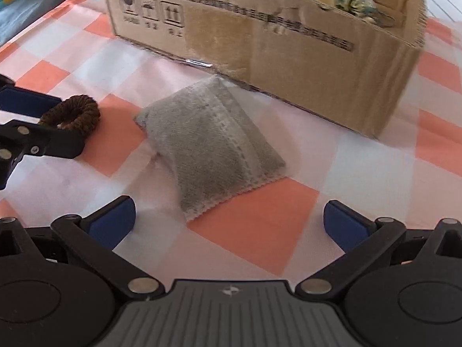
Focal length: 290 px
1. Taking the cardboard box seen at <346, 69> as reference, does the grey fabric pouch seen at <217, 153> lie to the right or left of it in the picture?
left
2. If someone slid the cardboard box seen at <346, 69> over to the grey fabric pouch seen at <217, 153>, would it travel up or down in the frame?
down
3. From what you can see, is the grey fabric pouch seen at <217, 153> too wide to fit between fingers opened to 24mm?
Yes
